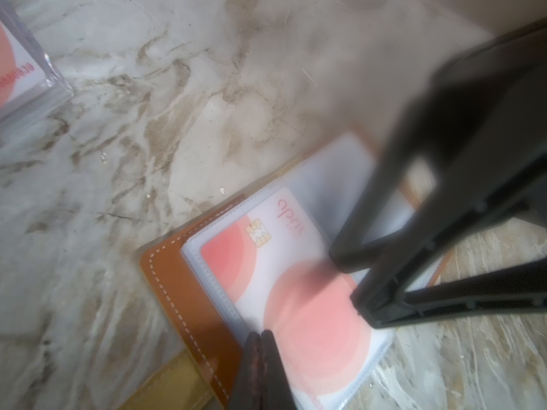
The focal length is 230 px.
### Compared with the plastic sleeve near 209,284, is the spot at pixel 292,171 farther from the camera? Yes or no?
yes

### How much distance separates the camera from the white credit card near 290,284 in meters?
0.107

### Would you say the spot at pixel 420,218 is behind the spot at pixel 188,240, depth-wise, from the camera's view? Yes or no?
no

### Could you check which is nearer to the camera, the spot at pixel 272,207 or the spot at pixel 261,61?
spot at pixel 272,207

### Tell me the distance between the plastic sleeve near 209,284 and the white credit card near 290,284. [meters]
0.037

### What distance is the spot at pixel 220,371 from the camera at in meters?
0.090

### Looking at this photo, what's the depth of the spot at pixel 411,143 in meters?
0.103

